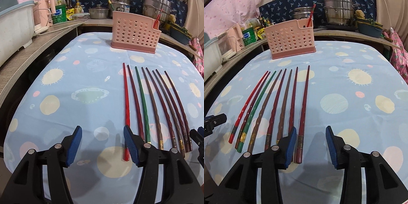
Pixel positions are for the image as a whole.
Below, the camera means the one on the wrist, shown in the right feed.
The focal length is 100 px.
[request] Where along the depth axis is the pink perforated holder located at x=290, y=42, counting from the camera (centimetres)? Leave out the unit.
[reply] 31.4
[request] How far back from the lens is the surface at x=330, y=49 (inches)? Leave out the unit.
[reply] 13.8
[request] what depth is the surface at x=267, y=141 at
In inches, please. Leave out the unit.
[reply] 5.3
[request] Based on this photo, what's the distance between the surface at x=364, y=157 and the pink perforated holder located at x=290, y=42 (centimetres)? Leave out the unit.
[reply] 38.7
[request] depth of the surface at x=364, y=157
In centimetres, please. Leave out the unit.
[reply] 6.1
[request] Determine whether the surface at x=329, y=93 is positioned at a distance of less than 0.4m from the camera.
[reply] yes
